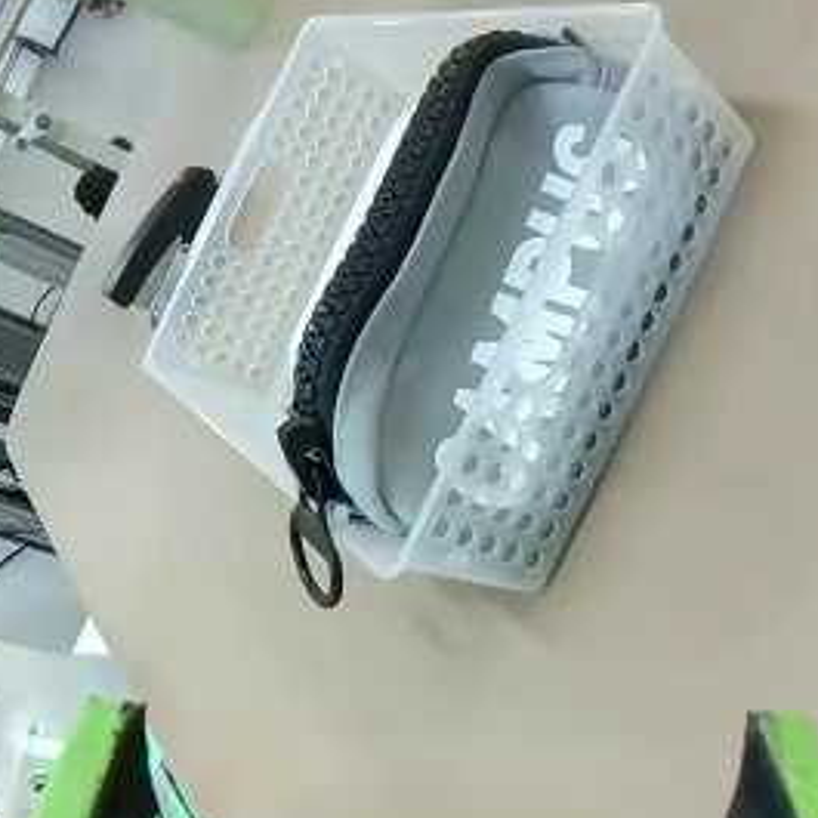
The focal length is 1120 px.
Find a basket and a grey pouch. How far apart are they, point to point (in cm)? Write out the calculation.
Basket: pixel (631, 202), depth ≈ 37.3 cm
Grey pouch: pixel (390, 334), depth ≈ 39.0 cm
Gap across the image ≈ 9.4 cm
Depth gap = 39.0 - 37.3 = 1.7 cm
Straight-line distance = sqrt(gap across the image^2 + depth gap^2) = sqrt(9.4^2 + 1.7^2) = 9.6 cm
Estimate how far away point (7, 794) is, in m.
0.851
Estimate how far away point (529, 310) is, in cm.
36.1
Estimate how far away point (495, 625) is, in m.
0.421
